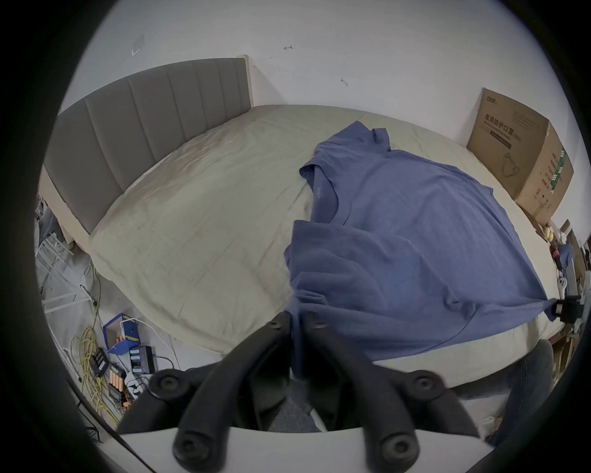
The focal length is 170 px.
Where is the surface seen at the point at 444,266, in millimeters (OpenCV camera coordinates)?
(207, 41, 183)

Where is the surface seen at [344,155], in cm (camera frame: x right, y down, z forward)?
(10.4, -17.4, 34.0)

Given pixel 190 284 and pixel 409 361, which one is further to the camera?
pixel 190 284

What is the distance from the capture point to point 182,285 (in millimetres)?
183

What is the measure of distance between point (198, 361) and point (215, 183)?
0.30 meters

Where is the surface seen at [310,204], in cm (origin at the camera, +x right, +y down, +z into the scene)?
(2.2, -5.2, 26.9)

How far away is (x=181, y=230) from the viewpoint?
0.24 m

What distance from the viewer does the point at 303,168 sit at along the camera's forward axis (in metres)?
0.31

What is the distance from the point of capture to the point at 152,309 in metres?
0.16

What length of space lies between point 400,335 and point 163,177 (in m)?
0.56

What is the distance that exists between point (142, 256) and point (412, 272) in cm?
38.6

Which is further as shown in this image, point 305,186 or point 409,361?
point 305,186

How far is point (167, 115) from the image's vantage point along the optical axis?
15.87 inches

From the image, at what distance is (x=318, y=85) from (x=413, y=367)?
1.22 meters

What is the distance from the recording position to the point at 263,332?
7.9 cm

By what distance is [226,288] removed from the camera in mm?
183

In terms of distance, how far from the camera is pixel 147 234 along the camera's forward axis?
23.7 centimetres

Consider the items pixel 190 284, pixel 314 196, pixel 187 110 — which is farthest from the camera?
pixel 187 110

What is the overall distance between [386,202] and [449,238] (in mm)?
128

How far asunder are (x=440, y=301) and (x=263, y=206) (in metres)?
0.28

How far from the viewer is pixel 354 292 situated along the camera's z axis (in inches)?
6.17

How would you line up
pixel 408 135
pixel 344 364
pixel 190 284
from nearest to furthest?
pixel 344 364
pixel 190 284
pixel 408 135

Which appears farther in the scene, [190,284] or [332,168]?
[332,168]
